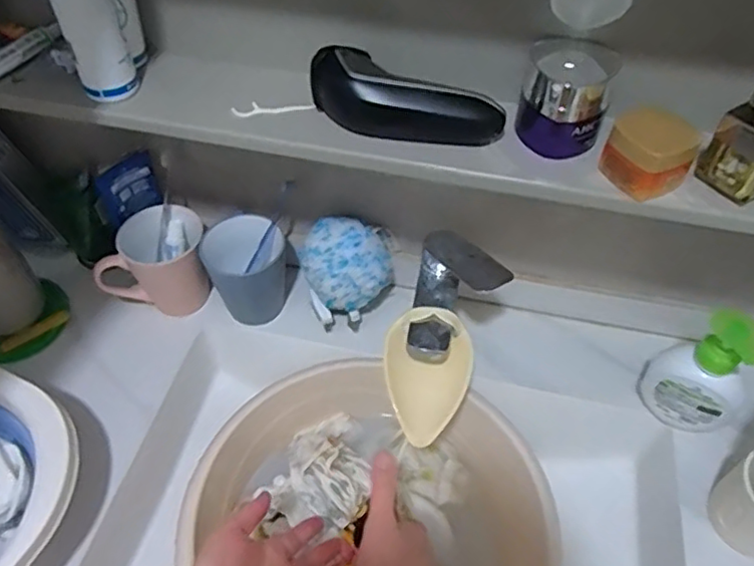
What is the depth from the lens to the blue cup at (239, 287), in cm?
70.7
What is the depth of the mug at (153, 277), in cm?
72.0
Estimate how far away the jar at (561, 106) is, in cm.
48.7
